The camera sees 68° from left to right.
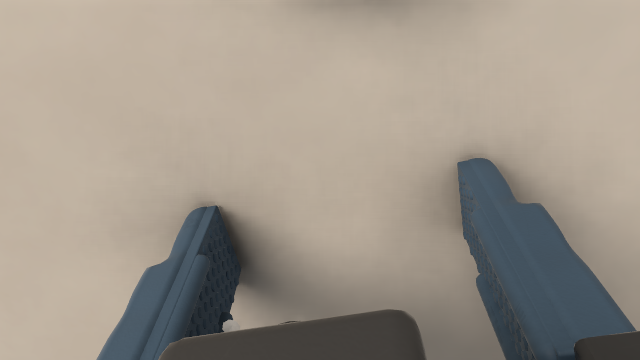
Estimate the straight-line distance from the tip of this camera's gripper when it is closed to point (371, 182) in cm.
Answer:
1.7

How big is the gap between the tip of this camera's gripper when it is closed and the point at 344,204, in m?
0.006

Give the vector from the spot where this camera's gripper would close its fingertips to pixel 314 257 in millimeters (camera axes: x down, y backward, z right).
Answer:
(14, -8, -9)

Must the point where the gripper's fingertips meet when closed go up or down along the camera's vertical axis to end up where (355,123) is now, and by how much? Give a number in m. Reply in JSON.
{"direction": "up", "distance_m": 0.030}

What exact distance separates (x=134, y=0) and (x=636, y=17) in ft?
0.440

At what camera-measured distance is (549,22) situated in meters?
0.126

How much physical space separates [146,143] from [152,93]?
0.017 metres

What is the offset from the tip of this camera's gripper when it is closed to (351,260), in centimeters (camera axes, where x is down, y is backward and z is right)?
(1.5, -0.8, 0.4)

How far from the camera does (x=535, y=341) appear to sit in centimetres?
8.5

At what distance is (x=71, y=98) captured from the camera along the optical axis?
0.140 meters

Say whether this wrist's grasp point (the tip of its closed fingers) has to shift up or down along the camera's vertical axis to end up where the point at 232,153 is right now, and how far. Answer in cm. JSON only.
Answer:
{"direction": "up", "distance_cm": 2.1}

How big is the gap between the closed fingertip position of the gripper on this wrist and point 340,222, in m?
0.002

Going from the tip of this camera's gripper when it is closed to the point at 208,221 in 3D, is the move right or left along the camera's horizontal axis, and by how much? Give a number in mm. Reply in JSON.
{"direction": "left", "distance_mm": 42}

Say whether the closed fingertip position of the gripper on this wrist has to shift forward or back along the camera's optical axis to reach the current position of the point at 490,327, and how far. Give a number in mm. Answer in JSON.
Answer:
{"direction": "forward", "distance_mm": 22}

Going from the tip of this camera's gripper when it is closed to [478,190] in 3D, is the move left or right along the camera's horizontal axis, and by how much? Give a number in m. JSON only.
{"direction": "right", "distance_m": 0.036}

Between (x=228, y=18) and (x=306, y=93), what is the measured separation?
30 millimetres

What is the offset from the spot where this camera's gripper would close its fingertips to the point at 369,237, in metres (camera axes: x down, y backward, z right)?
(0.007, -0.003, 0.010)

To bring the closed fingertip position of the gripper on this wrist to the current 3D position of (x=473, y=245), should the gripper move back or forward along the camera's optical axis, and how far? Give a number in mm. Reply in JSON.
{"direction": "back", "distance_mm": 18}

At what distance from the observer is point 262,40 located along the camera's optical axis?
130 millimetres

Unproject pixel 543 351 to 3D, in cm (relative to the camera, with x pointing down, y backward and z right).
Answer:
(3.0, -8.3, 3.9)
